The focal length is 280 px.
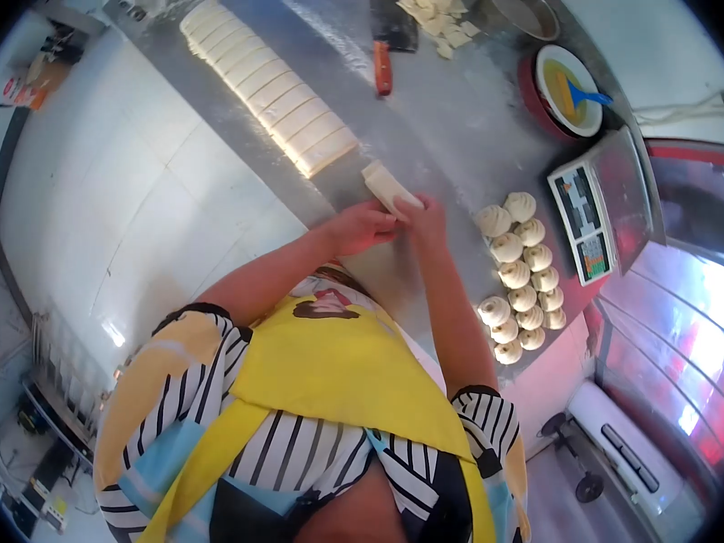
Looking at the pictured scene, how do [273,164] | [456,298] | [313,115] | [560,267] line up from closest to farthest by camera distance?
[456,298] → [313,115] → [273,164] → [560,267]

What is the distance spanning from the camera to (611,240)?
490 mm

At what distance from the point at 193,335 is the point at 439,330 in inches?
12.78

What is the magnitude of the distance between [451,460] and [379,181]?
0.410 meters

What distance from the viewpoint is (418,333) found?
0.606 meters

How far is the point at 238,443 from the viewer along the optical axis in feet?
0.471

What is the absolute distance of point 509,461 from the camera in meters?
0.235

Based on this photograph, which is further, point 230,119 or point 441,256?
point 230,119

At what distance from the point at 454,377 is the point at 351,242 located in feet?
0.856

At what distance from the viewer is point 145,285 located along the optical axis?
4.112 ft

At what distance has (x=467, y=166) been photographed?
1.671 feet

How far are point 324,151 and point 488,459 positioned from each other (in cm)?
49.9

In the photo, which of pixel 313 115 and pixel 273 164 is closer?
pixel 313 115

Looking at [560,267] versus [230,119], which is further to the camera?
[560,267]

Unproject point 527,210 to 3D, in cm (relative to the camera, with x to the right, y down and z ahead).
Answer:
(33.9, -12.5, 48.9)

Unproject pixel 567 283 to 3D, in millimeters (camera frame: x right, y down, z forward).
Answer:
(588, 32, 637)

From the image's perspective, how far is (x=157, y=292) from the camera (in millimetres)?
1322

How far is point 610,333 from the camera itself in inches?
71.04

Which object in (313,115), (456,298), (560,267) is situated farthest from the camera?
(560,267)

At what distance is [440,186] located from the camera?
0.511 metres

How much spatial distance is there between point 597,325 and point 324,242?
9.545 ft

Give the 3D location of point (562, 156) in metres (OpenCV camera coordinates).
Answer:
(0.498, -0.287, 0.514)

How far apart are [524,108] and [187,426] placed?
753 millimetres
